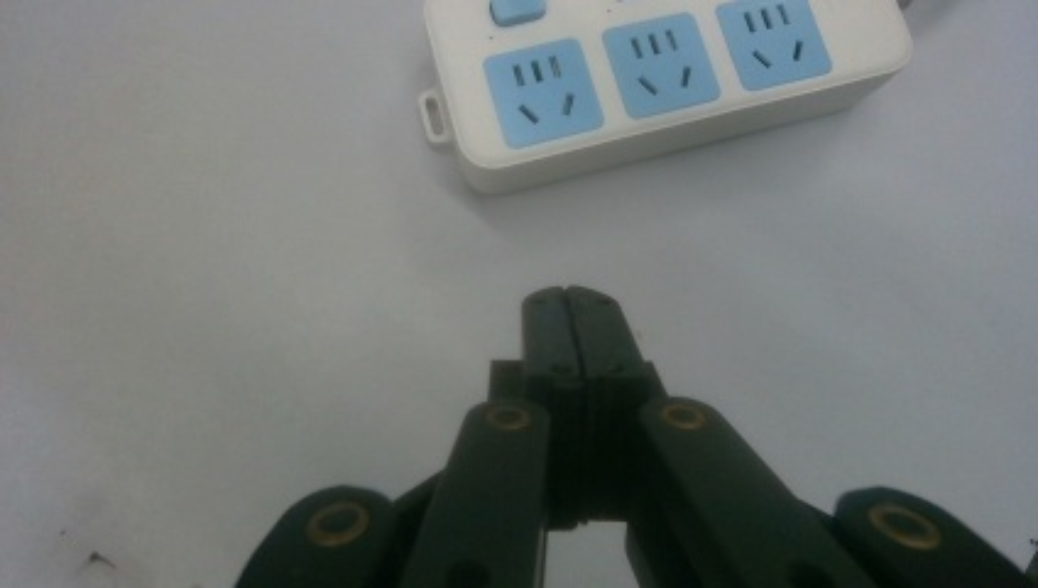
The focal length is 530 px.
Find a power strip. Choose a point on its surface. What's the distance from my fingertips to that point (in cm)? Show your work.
Where the fingertips would meet: at (560, 324), depth ≈ 11.2 cm
Power strip: at (588, 84), depth ≈ 18.0 cm
Ahead = object depth - fingertip depth = 18.0 - 11.2 = 6.8 cm
Right of the fingertips ≈ 1.5 cm
Down from the fingertips ≈ -7.8 cm
Total distance = √(ahead² + right² + down²) = √(6.8² + 1.5² + (-7.8)²) = 10.5 cm
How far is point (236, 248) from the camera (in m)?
0.196
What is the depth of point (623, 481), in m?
0.081
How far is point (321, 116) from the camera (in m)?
0.206
